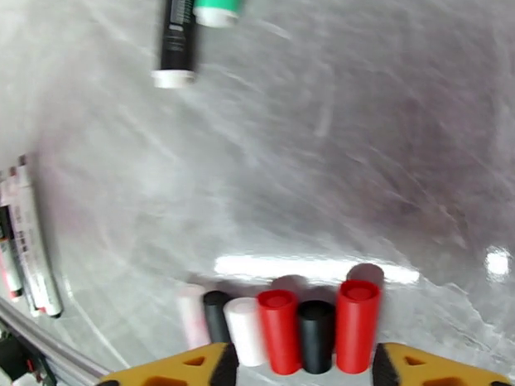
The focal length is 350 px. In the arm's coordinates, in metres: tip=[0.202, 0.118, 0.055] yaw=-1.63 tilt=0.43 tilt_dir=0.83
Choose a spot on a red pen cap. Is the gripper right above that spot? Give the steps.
Red pen cap: at (358, 299)
Going straight down, the gripper lands at: (343, 298)
Error right in the image ~ 0.006 m
Error up in the image ~ 0.000 m
Image right, in the arm's axes = (cos(yaw), sin(yaw)) = (cos(-1.63), sin(-1.63)) = (-0.059, -0.998)
Image up, in the arm's axes = (-sin(yaw), cos(yaw)) = (0.998, -0.059)
Move = error right * image right + error up * image up = 0.006 * (-0.059, -0.998) + 0.000 * (0.998, -0.059) = (0.000, -0.006) m
Target = tip + move = (0.202, 0.118) + (0.000, -0.006) = (0.202, 0.112) m
Distance to move = sqrt(0.000**2 + (-0.006)**2) = 0.006 m
Lined up (within 0.02 m)? 0.006 < 0.02, so yes
